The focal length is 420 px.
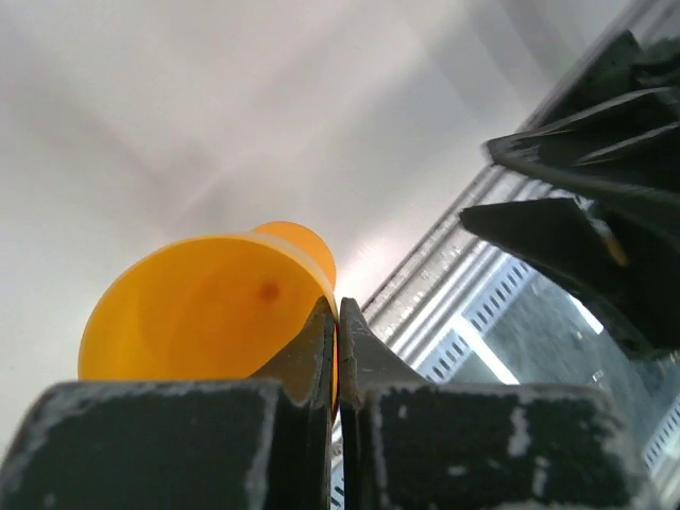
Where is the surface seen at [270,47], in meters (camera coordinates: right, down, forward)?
(-0.062, -0.179, 0.352)

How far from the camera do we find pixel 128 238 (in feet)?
1.06

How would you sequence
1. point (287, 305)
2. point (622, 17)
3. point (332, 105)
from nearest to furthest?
point (287, 305), point (332, 105), point (622, 17)

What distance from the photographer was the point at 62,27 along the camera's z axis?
29.8cm

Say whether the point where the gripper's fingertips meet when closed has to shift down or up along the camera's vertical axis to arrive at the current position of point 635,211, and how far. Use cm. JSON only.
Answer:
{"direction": "up", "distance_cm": 3.7}

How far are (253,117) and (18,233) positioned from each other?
197mm

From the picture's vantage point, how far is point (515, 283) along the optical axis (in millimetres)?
465

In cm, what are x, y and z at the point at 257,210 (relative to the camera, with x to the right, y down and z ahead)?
(-7.4, -3.9, 35.8)

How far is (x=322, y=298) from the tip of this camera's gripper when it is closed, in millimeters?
9

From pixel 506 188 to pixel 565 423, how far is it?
1.507 ft

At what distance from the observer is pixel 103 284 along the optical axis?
320mm

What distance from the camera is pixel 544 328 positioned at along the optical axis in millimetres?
485

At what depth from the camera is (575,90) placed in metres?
0.47

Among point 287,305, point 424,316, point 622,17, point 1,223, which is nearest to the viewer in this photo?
point 287,305

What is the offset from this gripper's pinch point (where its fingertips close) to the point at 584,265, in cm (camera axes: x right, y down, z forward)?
(13.4, -1.3, 7.4)

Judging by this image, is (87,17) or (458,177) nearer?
(87,17)

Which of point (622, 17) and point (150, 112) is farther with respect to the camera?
point (622, 17)

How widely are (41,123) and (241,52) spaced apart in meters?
0.16

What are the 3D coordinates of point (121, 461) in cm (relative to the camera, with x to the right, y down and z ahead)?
(-1.7, 1.5, 3.1)

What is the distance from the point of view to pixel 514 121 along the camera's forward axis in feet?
1.48

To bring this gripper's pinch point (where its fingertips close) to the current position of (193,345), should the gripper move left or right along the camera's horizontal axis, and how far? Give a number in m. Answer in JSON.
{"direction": "left", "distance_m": 0.061}

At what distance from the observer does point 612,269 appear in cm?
22.2

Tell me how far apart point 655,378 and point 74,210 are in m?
0.73

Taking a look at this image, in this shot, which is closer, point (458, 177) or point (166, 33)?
point (166, 33)

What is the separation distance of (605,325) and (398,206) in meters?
0.22

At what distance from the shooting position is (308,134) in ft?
1.21

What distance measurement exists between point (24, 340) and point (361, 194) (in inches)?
11.61
